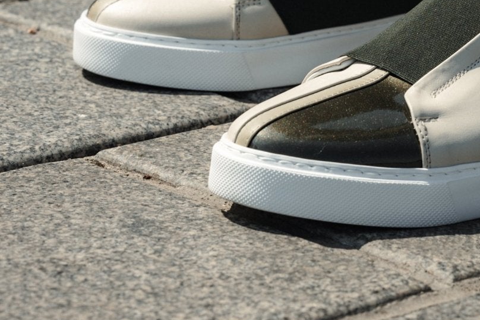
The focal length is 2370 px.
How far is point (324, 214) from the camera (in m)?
1.270
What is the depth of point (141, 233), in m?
1.254
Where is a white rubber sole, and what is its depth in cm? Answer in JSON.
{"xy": [479, 178], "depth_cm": 128.9}
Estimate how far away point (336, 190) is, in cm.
126.7
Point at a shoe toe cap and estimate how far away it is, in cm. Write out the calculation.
Position in the image: (171, 6)
Edge pixels: (88, 12), (234, 2)
Size in pixels = sqrt((234 - 88)^2 + (12 - 2)^2) = 146 px
Actual size: about 9.0 cm
Distance from the camera = focal length * actual size / size in pixels = 2370 * 9.0 / 146 = 146.1 cm
